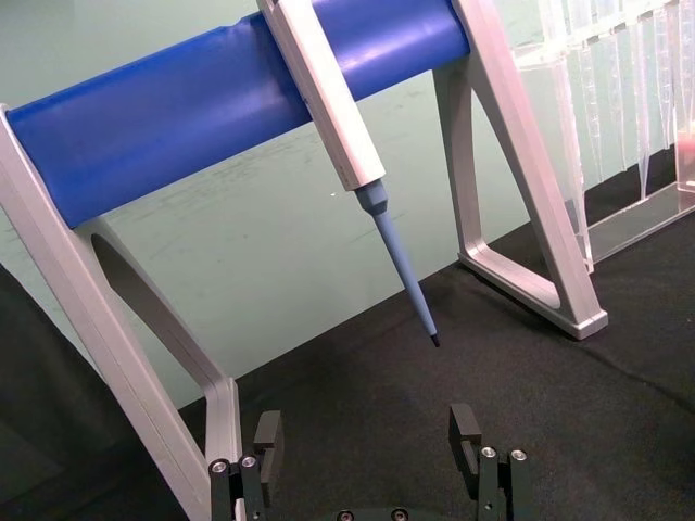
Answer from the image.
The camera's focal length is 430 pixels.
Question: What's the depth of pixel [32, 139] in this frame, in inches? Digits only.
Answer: 9.0

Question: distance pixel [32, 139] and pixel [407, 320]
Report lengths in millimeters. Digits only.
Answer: 307

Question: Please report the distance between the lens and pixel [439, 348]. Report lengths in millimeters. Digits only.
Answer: 347

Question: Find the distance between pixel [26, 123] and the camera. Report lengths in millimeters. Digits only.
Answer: 228

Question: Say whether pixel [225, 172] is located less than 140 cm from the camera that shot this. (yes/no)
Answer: yes

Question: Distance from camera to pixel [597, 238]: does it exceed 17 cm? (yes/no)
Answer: yes

